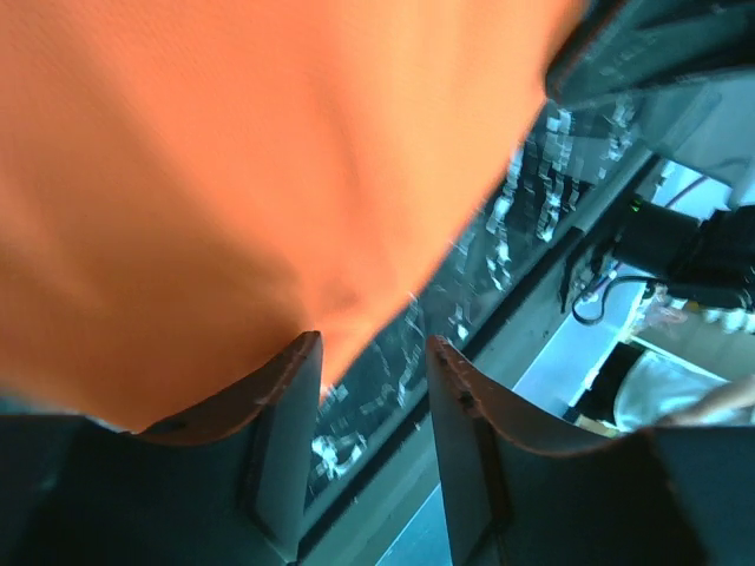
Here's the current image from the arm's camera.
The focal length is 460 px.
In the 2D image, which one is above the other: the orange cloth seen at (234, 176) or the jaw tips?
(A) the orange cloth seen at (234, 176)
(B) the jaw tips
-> (A)
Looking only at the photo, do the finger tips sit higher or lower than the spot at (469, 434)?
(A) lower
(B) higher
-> (B)
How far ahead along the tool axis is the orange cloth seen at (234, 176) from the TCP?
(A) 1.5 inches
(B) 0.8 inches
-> (B)
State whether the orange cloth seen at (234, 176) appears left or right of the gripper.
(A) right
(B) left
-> (B)
